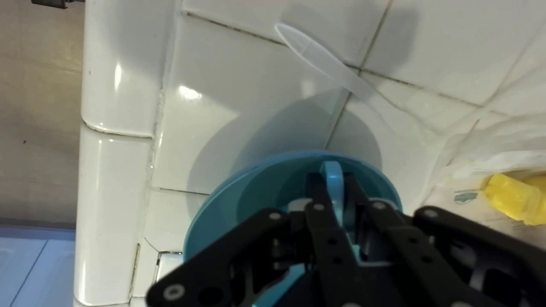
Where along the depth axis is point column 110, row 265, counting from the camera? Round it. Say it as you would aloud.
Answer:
Twenty-four centimetres.
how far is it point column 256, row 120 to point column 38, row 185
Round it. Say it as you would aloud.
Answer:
One hundred forty-two centimetres.
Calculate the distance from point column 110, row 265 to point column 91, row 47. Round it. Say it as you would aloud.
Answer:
Sixteen centimetres.
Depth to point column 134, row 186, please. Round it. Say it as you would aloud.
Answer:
Twenty-one centimetres.
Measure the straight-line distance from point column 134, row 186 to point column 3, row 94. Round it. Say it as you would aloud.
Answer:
One hundred twenty-two centimetres.
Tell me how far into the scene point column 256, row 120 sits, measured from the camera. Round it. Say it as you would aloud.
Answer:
Twenty centimetres.
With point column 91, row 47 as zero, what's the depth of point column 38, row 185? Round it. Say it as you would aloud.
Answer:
One hundred ten centimetres.
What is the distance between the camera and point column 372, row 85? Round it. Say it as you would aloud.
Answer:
Twenty centimetres.
